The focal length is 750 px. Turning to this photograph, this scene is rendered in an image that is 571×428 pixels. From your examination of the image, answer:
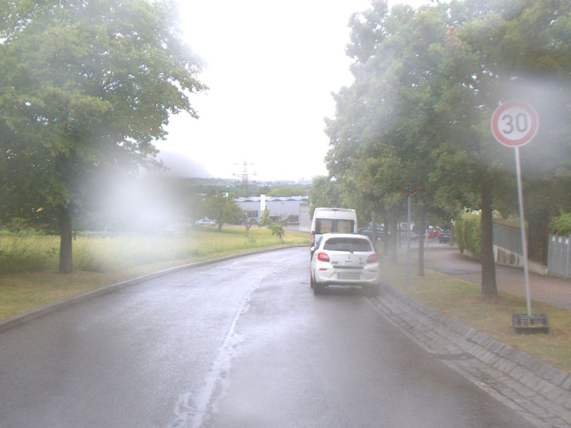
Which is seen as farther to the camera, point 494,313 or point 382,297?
point 382,297

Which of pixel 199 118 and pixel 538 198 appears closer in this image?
pixel 538 198

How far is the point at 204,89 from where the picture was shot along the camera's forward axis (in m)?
19.6

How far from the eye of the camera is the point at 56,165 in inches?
694

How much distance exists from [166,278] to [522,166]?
14.0 meters

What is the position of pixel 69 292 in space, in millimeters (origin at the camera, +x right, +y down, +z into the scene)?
(-4792, 1662, 16515)

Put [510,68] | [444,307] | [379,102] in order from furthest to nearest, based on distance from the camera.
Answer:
[379,102] → [444,307] → [510,68]

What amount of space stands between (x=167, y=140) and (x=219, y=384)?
53.3 ft

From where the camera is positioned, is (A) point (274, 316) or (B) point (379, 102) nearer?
(A) point (274, 316)

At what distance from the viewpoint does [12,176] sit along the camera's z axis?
18924 mm

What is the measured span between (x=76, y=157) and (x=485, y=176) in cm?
976

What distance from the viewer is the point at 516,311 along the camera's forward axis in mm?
11945

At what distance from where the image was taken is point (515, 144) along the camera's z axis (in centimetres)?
1020

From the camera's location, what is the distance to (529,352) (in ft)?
28.1

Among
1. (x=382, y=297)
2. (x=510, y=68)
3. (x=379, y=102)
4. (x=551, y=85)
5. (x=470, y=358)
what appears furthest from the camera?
(x=382, y=297)

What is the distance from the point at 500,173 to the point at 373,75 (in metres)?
3.08

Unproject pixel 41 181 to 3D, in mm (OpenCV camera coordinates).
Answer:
(-6124, -781, 18667)

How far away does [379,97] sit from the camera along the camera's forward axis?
1334 cm

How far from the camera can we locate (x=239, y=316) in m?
13.3

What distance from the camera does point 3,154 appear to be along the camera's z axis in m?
15.8

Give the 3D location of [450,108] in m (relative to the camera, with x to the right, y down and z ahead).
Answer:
(2.25, -1.37, 10.43)

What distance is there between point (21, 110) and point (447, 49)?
8776 millimetres

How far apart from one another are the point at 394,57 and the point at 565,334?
5280 mm
